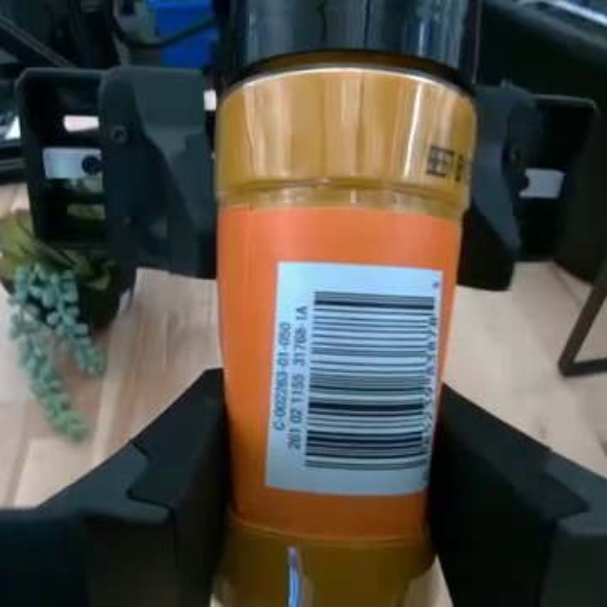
Question: Is moving up or moving down in the wrist cam view what aims the gripper at the barcode label?
A) up
B) down
Answer: A) up

